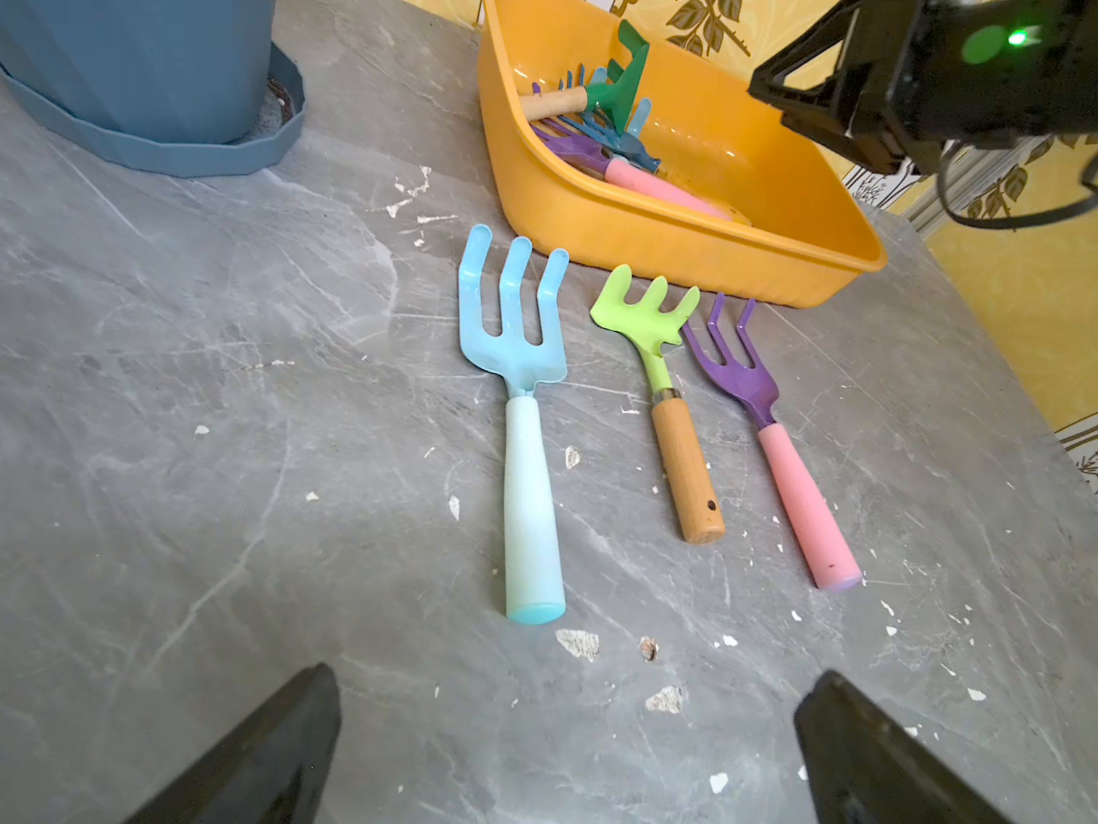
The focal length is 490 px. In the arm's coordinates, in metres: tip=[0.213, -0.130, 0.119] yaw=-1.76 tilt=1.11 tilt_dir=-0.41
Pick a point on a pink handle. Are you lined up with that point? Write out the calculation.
Pink handle: at (834, 566)
Going straight down, the gripper lands at: (434, 733)
Error right in the image ≈ 0.217 m
Error up in the image ≈ 0.083 m
Image right, in the arm's axes = (cos(yaw), sin(yaw)) = (cos(-1.76), sin(-1.76)) = (-0.188, -0.982)
Image up, in the arm's axes = (-sin(yaw), cos(yaw)) = (0.982, -0.188)
Move = error right · image right + error up · image up = 0.217 · (-0.188, -0.982) + 0.083 · (0.982, -0.188) = (0.041, -0.229) m
New position = tip + move = (0.213, -0.130) + (0.041, -0.229) = (0.254, -0.359) m
Distance to move = √(0.041² + (-0.229)²) = 0.233 m
Lined up (within 0.02 m)? 0.233 ≥ 0.02, so no
